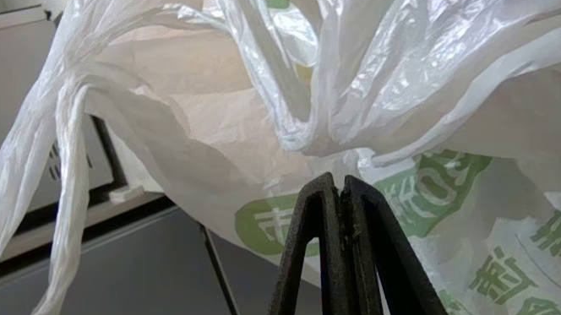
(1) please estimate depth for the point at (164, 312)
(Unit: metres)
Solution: ~0.905 m
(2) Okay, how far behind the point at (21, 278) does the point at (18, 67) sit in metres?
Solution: ~0.137 m
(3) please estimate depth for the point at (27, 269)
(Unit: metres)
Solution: ~0.824 m
